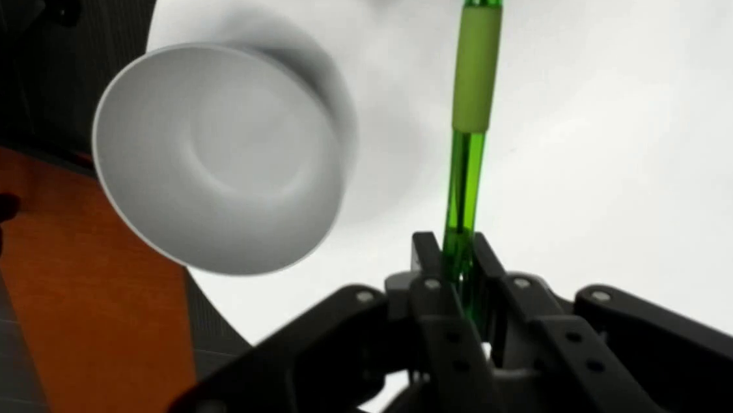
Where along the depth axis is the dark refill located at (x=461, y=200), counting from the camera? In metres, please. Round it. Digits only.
0.15
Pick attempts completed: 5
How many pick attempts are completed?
5 pick attempts have been completed.
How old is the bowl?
I can't tell the bowl's age from a photo.
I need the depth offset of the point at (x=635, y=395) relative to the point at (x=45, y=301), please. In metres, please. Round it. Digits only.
-1.48
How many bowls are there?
Just one bowl
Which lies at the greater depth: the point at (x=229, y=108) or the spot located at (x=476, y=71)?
point at (x=229, y=108)
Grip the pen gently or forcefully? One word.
Gently
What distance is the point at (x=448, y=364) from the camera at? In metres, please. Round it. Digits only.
0.09
